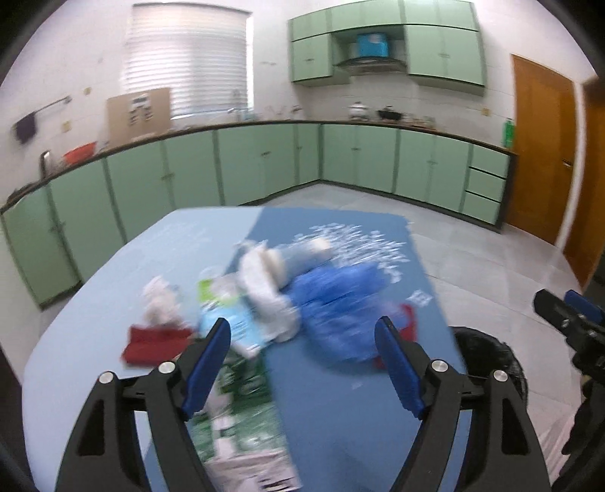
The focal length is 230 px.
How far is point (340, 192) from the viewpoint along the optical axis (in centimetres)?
237.7

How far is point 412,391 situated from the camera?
0.062 metres

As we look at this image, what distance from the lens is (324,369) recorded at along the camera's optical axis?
7.52 inches

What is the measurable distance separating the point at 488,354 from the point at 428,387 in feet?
1.860

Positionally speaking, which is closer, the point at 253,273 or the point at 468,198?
the point at 253,273

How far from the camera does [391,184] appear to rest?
84.54 inches

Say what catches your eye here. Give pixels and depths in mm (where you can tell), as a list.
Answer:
- blue tablecloth [340, 409]: 156 mm
- bin [488, 352]: 396 mm
- crumpled blue bag [340, 303]: 197 mm
- light blue packet [235, 326]

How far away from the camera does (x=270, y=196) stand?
222.3 centimetres

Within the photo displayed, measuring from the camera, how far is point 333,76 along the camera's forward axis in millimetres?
2039

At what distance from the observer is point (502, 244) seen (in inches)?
54.94

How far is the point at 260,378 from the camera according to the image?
15.7 cm

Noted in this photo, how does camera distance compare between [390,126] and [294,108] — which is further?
[294,108]

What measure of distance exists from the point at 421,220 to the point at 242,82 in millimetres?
2297

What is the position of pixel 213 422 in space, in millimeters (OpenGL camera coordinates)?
(-70, -129, -138)

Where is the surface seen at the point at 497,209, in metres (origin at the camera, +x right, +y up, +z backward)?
(1.743, 0.434, -1.490)

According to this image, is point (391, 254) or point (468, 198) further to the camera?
point (468, 198)

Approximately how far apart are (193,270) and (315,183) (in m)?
2.525

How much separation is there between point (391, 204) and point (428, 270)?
1076mm
